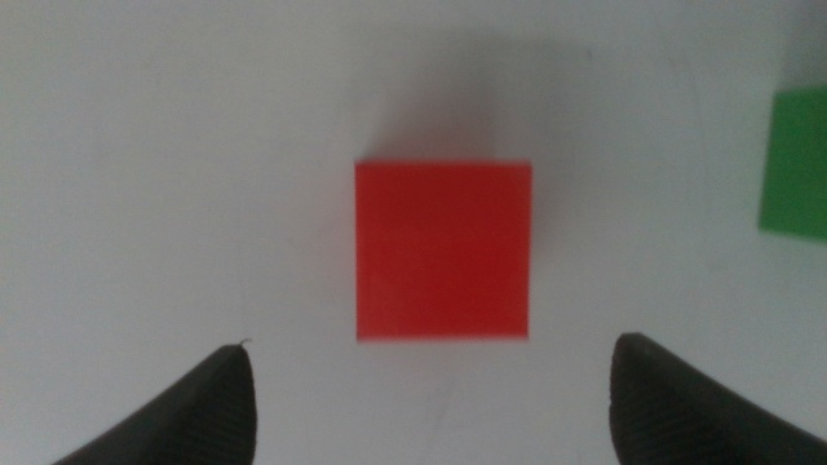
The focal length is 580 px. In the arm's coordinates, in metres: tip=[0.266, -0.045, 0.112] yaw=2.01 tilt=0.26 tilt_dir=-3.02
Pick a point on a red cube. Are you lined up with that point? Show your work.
Red cube: at (443, 249)
Where the gripper would land: (419, 316)
Error right in the image ≈ 0.007 m
Error up in the image ≈ 0.018 m
Image right, in the arm's axes = (cos(yaw), sin(yaw)) = (cos(2.01), sin(2.01)) = (-0.425, 0.905)
Image up, in the arm's axes = (-sin(yaw), cos(yaw)) = (-0.905, -0.425)
Move = error right * image right + error up * image up = 0.007 * (-0.425, 0.905) + 0.018 * (-0.905, -0.425) = (-0.019, -0.001) m
Target = tip + move = (0.266, -0.045) + (-0.019, -0.001) = (0.247, -0.046) m
Distance to move = sqrt((-0.019)^2 + (-0.001)^2) = 0.019 m
Lined up (within 0.02 m)? 0.019 < 0.02, so yes
